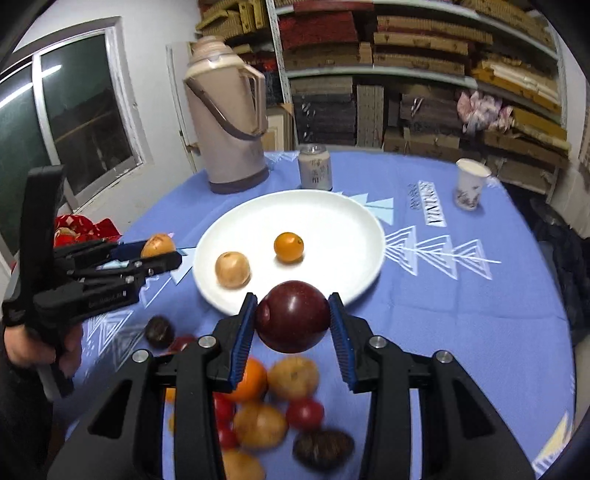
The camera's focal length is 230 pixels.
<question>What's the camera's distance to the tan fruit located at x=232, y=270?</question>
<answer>Roughly 25.8 centimeters from the viewpoint.</answer>
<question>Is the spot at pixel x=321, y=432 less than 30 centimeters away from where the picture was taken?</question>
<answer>Yes</answer>
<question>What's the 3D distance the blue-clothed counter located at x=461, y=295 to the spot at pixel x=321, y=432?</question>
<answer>About 22.2 centimeters.</answer>
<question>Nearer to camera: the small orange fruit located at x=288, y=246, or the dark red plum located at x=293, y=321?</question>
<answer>The dark red plum is nearer.</answer>
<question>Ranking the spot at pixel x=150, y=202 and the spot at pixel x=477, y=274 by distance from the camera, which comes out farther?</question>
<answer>I'd go with the spot at pixel x=150, y=202.</answer>
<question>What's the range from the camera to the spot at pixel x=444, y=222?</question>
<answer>The camera is 32.7 centimeters from the spot at pixel x=444, y=222.</answer>
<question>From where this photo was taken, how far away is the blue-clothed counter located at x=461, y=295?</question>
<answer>21.7 centimeters or so.</answer>
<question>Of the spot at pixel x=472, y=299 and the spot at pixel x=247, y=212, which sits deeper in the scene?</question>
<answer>The more distant is the spot at pixel x=247, y=212.</answer>
